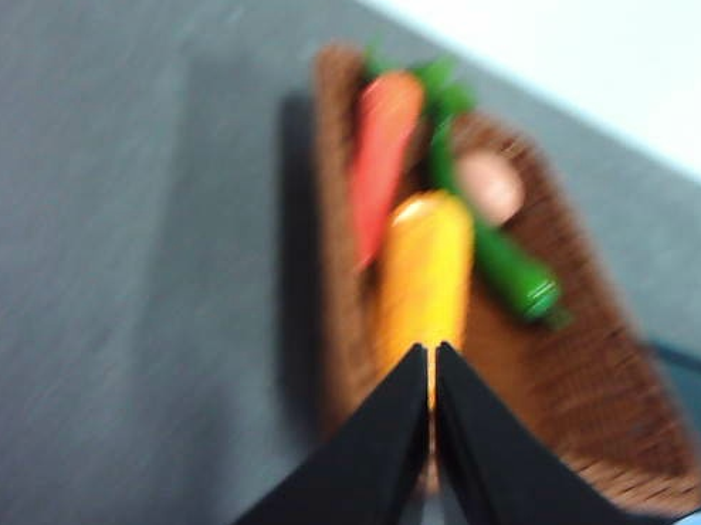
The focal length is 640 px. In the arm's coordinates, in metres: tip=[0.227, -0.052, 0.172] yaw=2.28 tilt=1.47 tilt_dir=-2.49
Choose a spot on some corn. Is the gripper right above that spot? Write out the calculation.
Corn: at (427, 275)
Spot straight below the gripper: below the image
Error right in the image: about 0.042 m
Error up in the image: about 0.161 m
Image right, in the arm's axes = (cos(yaw), sin(yaw)) = (cos(2.28), sin(2.28)) = (-0.651, 0.759)
Image up, in the arm's axes = (-sin(yaw), cos(yaw)) = (-0.759, -0.651)
Move = error right * image right + error up * image up = 0.042 * (-0.651, 0.759) + 0.161 * (-0.759, -0.651) = (-0.150, -0.073) m
Target = tip + move = (0.227, -0.052) + (-0.150, -0.073) = (0.077, -0.125) m
Distance to move = sqrt((-0.150)^2 + (-0.073)^2) = 0.167 m
Lined up (within 0.02 m)? 0.167 >= 0.02, so no
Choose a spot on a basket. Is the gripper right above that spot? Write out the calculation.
Basket: at (606, 388)
Spot straight below the gripper: below the image
Error right in the image: about 0.165 m
Error up in the image: about 0.172 m
Image right, in the arm's axes = (cos(yaw), sin(yaw)) = (cos(2.28), sin(2.28)) = (-0.651, 0.759)
Image up, in the arm's axes = (-sin(yaw), cos(yaw)) = (-0.759, -0.651)
Move = error right * image right + error up * image up = 0.165 * (-0.651, 0.759) + 0.172 * (-0.759, -0.651) = (-0.238, 0.013) m
Target = tip + move = (0.227, -0.052) + (-0.238, 0.013) = (-0.011, -0.039) m
Distance to move = sqrt((-0.238)^2 + 0.013^2) = 0.238 m
Lined up (within 0.02 m)? 0.238 >= 0.02, so no
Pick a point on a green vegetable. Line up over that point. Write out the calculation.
Green vegetable: at (514, 275)
Spot straight below the gripper: below the image
Error right in the image: about 0.111 m
Error up in the image: about 0.233 m
Image right, in the arm's axes = (cos(yaw), sin(yaw)) = (cos(2.28), sin(2.28)) = (-0.651, 0.759)
Image up, in the arm's axes = (-sin(yaw), cos(yaw)) = (-0.759, -0.651)
Move = error right * image right + error up * image up = 0.111 * (-0.651, 0.759) + 0.233 * (-0.759, -0.651) = (-0.249, -0.067) m
Target = tip + move = (0.227, -0.052) + (-0.249, -0.067) = (-0.022, -0.119) m
Distance to move = sqrt((-0.249)^2 + (-0.067)^2) = 0.258 m
Lined up before moving (within 0.02 m)? 0.258 >= 0.02, so no
